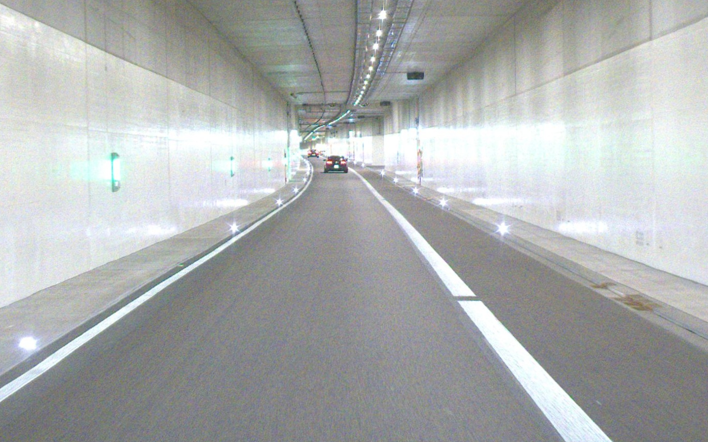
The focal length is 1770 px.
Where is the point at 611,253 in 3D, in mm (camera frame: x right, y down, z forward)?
(4052, 506, 27986)

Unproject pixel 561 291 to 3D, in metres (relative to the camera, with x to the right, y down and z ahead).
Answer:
(2.42, 0.82, 20.70)

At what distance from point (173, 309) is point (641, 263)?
364 inches

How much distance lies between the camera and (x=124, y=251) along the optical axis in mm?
25266

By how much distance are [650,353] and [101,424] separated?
18.5ft

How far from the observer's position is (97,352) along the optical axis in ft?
46.0

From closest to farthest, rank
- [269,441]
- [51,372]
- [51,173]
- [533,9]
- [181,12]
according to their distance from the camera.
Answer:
[269,441], [51,372], [51,173], [181,12], [533,9]

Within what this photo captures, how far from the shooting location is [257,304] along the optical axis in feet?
61.9

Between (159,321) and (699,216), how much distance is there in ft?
25.0

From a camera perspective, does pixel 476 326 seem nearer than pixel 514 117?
Yes

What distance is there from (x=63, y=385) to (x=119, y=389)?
1.52ft

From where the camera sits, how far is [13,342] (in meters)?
14.3

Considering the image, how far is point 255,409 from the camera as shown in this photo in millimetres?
10911

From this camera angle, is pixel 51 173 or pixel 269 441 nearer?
pixel 269 441

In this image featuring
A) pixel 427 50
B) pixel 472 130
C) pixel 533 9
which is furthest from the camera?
pixel 472 130

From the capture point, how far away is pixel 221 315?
1737cm

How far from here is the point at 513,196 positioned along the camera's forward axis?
49.4m

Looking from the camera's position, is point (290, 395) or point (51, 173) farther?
point (51, 173)

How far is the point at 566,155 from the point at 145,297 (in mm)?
17926

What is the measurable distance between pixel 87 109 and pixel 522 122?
81.6 feet

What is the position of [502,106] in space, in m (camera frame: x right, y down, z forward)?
(4.41, -3.36, 52.50)

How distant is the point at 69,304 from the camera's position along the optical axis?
18.1 meters

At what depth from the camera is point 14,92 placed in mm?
17590
